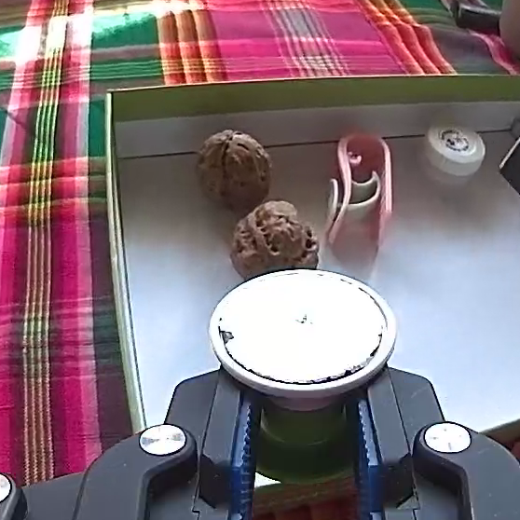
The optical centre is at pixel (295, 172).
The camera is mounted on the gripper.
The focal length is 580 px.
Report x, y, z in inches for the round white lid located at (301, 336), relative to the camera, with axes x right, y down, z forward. 0.0, 1.1, 3.9
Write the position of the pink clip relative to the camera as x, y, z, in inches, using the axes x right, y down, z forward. 1.0, 0.0, 8.5
